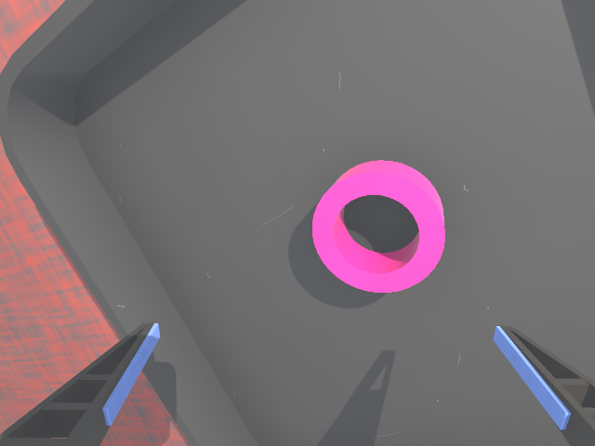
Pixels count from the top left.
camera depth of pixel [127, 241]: 202mm.
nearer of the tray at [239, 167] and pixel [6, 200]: The tray at [239, 167].
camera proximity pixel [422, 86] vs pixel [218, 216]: Pixel [422, 86].
